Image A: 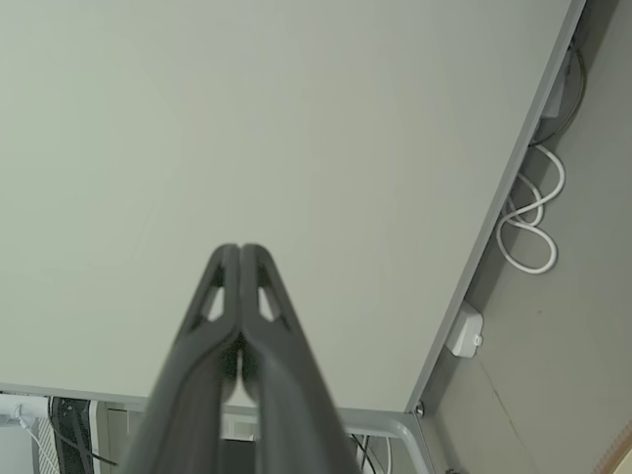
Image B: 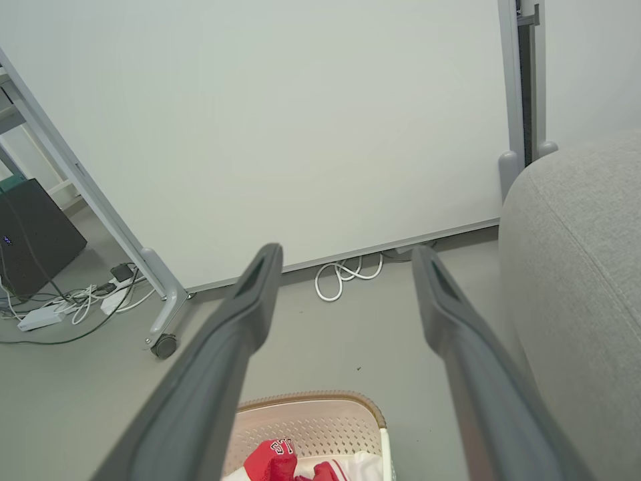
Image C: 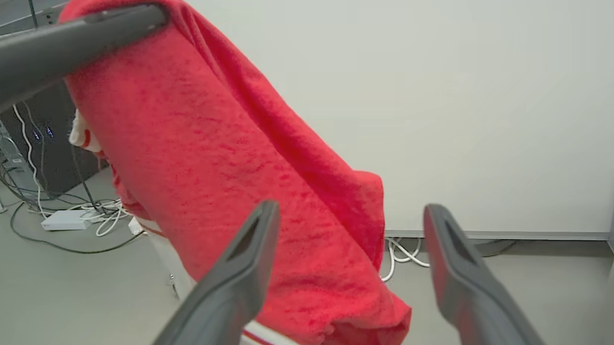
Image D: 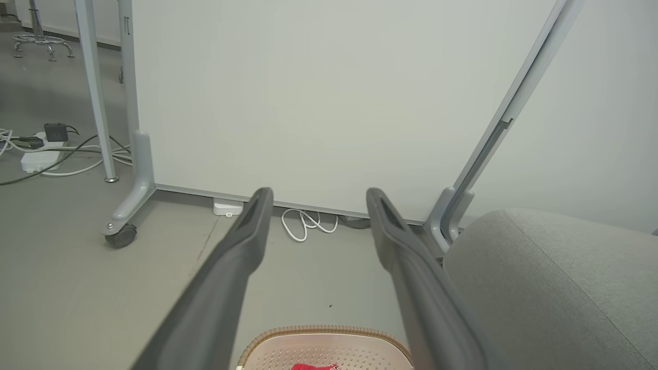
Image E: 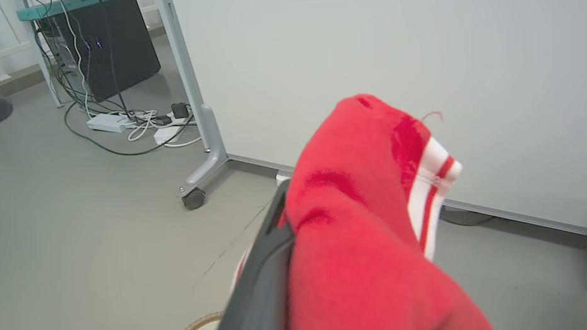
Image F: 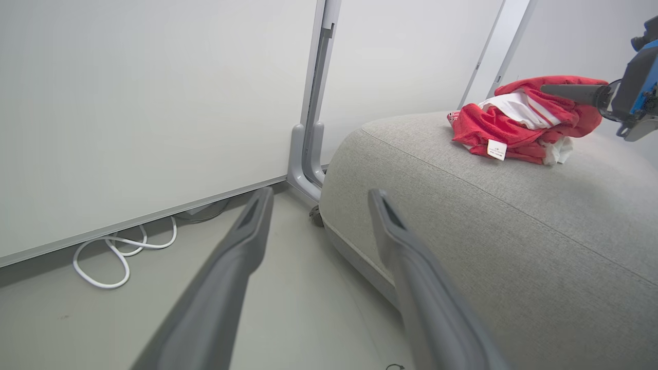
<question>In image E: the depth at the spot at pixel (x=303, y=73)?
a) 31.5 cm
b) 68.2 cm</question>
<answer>b</answer>
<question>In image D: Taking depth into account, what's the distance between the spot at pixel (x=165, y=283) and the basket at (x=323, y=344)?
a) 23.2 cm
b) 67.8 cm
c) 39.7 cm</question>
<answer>c</answer>
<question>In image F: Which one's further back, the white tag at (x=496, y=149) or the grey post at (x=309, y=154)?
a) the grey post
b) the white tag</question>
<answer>a</answer>
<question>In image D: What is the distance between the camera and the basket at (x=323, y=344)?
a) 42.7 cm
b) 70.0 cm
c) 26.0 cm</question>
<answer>a</answer>
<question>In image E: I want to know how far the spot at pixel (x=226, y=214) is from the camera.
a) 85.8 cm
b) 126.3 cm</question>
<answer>a</answer>
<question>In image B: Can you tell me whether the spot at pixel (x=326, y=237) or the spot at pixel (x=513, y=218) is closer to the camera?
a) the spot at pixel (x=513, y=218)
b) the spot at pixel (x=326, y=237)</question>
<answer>a</answer>
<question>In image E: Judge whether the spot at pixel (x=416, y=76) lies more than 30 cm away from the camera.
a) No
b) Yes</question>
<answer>b</answer>
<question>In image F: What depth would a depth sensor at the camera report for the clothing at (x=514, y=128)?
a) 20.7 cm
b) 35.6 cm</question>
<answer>b</answer>
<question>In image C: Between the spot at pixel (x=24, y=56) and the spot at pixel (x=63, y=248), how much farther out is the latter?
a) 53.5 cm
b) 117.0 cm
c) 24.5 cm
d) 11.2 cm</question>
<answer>b</answer>
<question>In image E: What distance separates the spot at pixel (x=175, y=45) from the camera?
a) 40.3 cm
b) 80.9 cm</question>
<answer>b</answer>
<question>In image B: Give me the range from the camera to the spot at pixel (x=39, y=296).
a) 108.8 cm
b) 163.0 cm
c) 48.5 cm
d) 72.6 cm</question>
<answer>b</answer>
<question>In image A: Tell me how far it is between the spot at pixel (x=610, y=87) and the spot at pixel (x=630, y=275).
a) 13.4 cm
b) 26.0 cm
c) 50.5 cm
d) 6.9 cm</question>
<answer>b</answer>
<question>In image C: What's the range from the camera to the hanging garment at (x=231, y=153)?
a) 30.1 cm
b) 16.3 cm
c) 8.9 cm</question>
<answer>b</answer>
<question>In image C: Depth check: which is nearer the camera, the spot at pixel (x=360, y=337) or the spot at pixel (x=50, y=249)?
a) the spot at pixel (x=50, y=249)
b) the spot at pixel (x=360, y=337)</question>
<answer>b</answer>
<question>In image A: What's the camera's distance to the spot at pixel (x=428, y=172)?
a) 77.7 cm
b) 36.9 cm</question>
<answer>a</answer>
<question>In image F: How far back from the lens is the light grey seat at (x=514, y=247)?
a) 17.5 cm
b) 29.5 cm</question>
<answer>b</answer>
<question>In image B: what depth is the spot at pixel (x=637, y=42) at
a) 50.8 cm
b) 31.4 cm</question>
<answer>a</answer>
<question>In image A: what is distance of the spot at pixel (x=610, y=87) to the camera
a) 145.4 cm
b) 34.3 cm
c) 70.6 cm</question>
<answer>c</answer>
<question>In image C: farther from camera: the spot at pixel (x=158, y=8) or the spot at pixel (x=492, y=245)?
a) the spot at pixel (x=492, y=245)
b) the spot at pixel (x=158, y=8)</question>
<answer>a</answer>
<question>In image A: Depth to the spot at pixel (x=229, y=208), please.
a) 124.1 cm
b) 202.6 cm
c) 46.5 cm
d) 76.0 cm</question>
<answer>d</answer>
